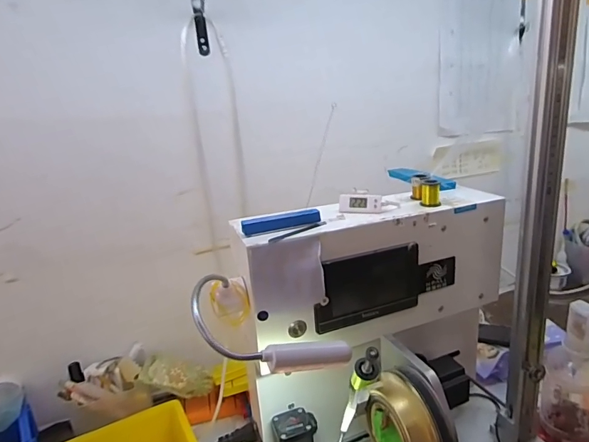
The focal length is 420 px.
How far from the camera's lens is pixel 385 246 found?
47.0 centimetres

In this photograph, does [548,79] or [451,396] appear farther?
[451,396]

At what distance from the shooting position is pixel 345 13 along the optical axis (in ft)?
2.372

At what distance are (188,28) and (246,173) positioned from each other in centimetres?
23.0

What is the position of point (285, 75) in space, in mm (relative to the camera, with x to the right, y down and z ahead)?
(-11, -249, 723)

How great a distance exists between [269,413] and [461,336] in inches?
12.19

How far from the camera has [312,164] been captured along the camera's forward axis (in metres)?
0.772

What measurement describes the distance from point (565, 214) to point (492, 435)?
2.190 ft

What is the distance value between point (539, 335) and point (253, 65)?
57.9 cm

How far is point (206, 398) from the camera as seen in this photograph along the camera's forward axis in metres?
0.706

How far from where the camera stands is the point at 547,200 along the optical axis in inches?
17.26

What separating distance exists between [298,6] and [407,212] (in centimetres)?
42.3

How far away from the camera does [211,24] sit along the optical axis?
645mm

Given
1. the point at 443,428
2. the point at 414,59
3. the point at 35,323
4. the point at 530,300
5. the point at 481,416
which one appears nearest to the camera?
the point at 443,428

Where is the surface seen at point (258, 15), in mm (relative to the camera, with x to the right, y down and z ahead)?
(-52, -326, 678)

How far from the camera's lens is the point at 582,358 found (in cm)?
50.4

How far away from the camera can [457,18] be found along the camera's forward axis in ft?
2.518

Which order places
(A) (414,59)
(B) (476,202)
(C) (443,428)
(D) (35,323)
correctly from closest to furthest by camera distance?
(C) (443,428) → (B) (476,202) → (D) (35,323) → (A) (414,59)

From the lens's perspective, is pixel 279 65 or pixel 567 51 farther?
pixel 279 65

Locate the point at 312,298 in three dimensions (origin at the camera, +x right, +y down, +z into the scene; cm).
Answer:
(2.2, 8.4, 45.8)

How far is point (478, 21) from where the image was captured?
2.570 feet

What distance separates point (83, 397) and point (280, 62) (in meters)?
0.588

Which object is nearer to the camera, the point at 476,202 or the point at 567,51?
the point at 567,51
